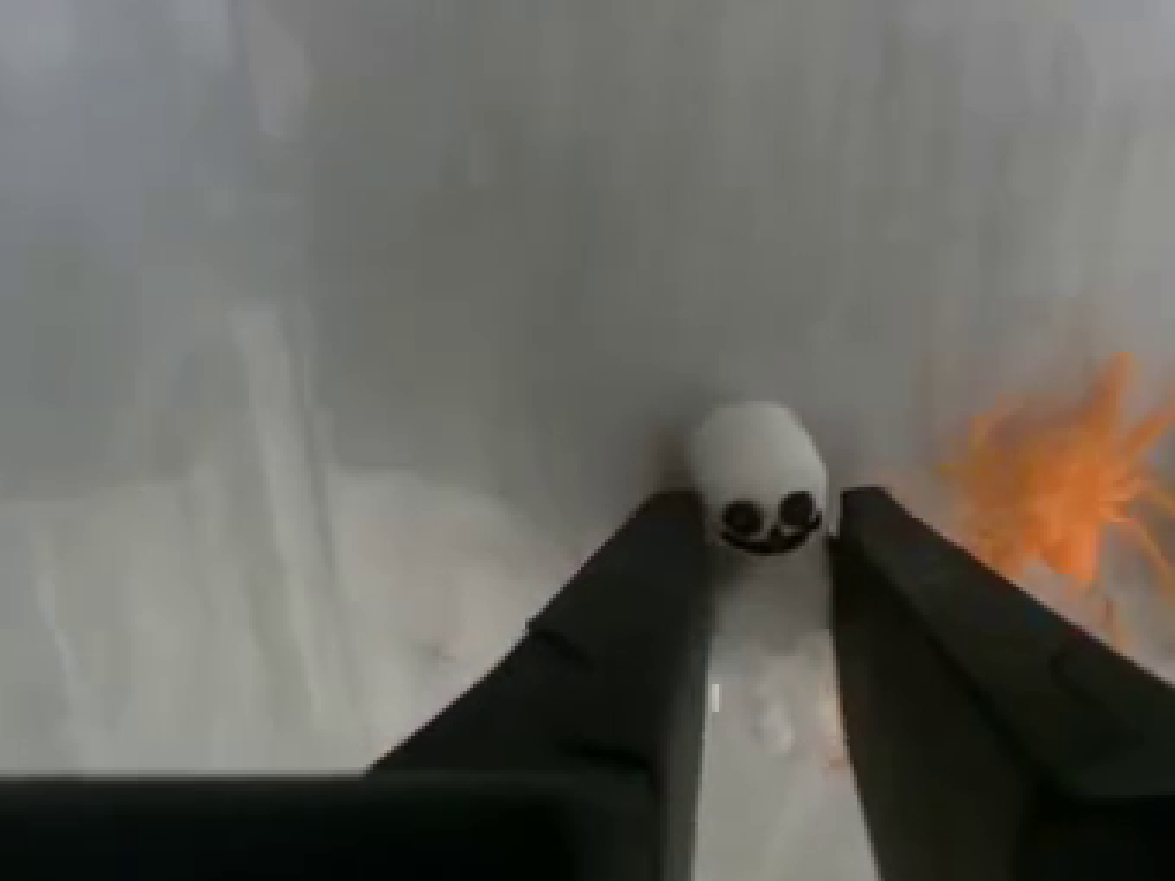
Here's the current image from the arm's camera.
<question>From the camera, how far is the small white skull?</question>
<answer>About 3.9 inches.</answer>
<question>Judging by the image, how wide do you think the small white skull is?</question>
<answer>About 0.4 inches.</answer>
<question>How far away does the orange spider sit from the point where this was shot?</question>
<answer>About 4.5 inches.</answer>
